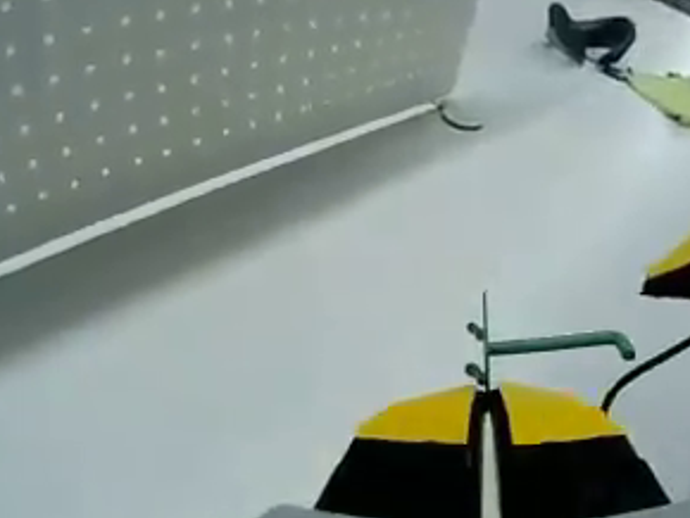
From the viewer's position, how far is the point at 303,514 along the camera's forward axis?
0.07 metres

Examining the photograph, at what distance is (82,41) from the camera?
257mm

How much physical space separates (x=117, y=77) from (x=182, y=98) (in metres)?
0.06

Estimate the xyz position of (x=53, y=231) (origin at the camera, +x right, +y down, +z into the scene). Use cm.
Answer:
(-21.6, -0.7, 32.5)

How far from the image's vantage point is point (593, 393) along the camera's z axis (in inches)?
11.75

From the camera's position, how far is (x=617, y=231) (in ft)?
1.39

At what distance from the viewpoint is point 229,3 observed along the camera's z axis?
30.7 centimetres

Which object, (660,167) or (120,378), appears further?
(660,167)

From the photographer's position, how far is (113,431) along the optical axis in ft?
0.84

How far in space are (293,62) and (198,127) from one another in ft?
0.30

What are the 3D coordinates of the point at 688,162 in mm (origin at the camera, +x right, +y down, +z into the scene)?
(445, -112, 537)

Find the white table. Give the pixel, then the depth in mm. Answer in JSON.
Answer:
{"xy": [251, 355], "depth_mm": 306}

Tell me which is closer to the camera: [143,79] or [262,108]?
[143,79]

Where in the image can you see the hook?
[548,345]

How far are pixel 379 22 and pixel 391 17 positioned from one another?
15 mm

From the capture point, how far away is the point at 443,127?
0.52 meters

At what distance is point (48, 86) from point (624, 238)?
0.48 meters

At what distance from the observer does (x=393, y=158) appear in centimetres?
46.9
